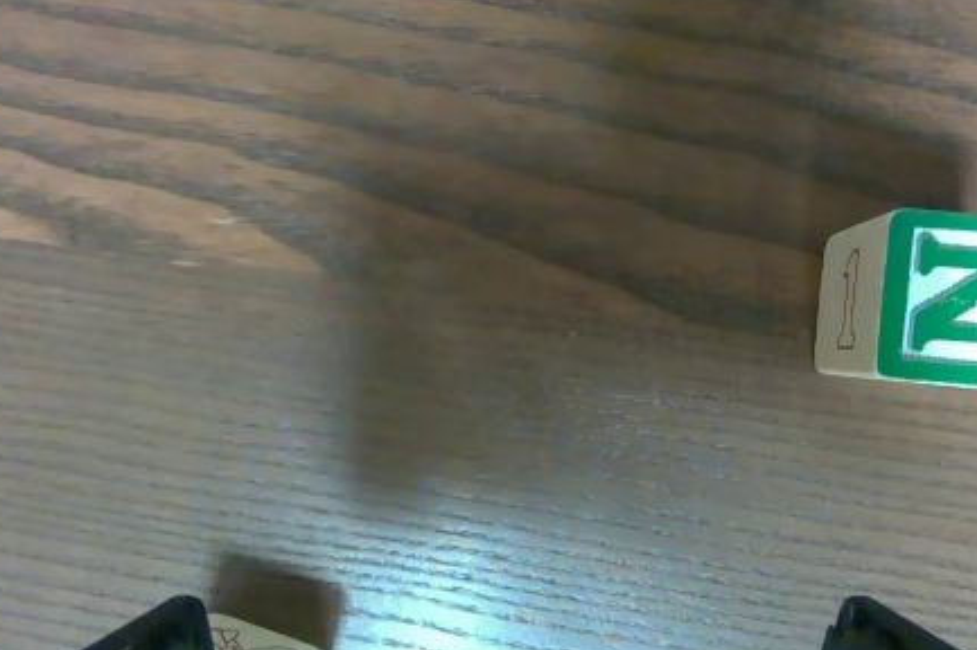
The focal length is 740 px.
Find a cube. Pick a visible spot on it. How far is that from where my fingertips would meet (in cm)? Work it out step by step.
Where the fingertips would meet: pixel (506, 642), depth ≈ 9.5 cm
Cube: pixel (937, 287), depth ≈ 12.5 cm
Ahead = object depth − fingertip depth = 12.5 − 9.5 = 3.0 cm
Right of the fingertips ≈ 7.3 cm
Down from the fingertips ≈ -5.0 cm
Distance = √(ahead² + right² + down²) = √(3.0² + 7.3² + (-5.0)²) = 9.3 cm
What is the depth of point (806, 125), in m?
0.15
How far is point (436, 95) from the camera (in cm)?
15.7
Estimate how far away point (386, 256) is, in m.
0.16
